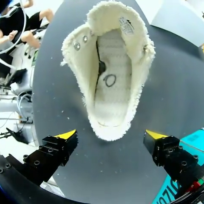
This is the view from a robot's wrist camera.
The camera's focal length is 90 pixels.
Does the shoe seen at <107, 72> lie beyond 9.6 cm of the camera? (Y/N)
Y.

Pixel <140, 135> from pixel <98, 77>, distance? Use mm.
144

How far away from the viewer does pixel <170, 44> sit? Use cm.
16.9

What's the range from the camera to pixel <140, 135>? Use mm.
164

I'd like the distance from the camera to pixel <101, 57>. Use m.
0.165

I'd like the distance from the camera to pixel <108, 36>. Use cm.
17.2

